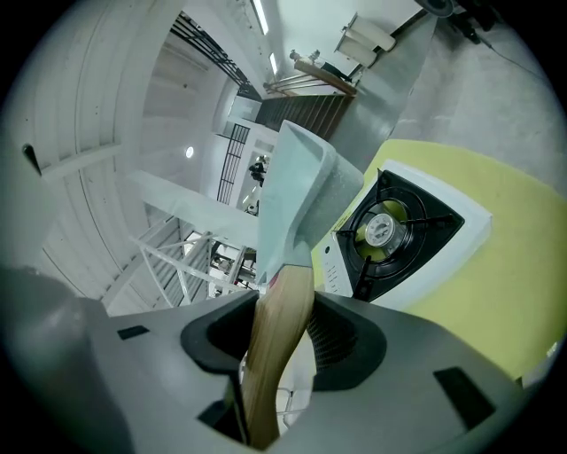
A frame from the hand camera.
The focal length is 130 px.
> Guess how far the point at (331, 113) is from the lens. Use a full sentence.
In camera coordinates, the point at (331, 113) has a depth of 2097 mm.
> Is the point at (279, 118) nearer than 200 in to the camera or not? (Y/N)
Y
